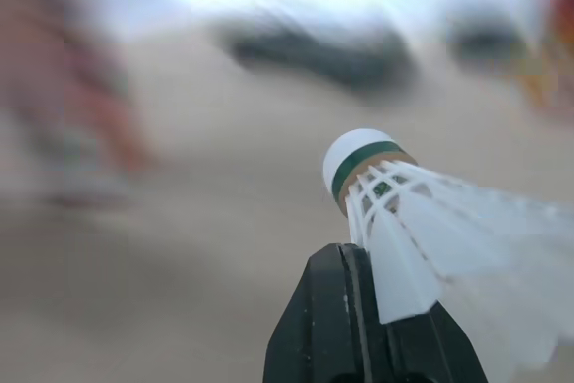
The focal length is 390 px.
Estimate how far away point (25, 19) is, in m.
0.19
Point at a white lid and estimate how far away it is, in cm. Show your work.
Pixel: (357, 138)
Edge pixels: (322, 173), (378, 129)
Span in the image = √((378 − 322)² + (173 − 129)²) = 71 px
Physical span ≈ 2.3 cm
Depth = focal length × physical span ÷ span in the image = 390 × 2.3 ÷ 71 = 12.6 cm
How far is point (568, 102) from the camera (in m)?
0.35
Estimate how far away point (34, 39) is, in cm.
19.4
